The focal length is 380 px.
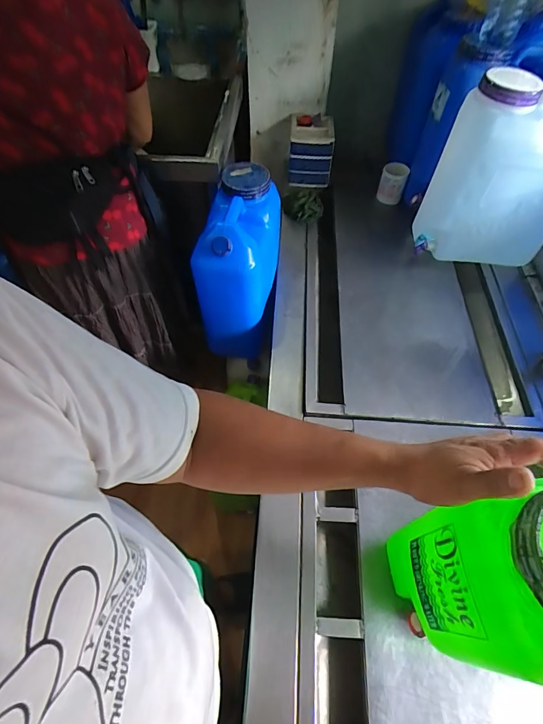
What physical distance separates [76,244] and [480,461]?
0.851 m

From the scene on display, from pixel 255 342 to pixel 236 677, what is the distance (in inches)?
35.20

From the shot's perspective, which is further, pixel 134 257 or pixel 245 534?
pixel 245 534

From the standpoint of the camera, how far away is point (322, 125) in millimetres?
1134

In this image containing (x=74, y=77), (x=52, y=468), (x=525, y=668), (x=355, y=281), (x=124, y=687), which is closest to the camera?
(x=52, y=468)

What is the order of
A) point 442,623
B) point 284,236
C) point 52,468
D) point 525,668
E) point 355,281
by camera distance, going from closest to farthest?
point 52,468
point 525,668
point 442,623
point 355,281
point 284,236

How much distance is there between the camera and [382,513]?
27.77 inches

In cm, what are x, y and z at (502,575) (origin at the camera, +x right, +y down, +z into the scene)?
(20.2, 18.6, 33.6)

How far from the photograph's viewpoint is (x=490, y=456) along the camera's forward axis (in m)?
0.331

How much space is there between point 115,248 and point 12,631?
84.1cm

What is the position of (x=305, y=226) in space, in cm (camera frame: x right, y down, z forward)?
(10.4, -41.4, 117.5)

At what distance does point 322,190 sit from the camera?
1274 millimetres

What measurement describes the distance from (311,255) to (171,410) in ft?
2.946

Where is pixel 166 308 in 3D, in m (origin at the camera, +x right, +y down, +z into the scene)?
(-0.331, -0.168, 1.215)

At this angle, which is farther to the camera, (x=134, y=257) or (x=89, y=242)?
(x=134, y=257)

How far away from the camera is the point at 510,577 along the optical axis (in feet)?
1.074

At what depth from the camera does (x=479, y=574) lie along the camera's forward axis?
1.192ft

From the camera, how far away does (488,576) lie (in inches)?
13.86

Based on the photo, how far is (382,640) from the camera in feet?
1.992

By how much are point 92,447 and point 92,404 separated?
1.20 inches

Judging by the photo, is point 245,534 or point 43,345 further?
point 245,534

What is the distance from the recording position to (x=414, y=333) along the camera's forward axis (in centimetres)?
94.9

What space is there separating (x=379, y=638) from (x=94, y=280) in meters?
0.891
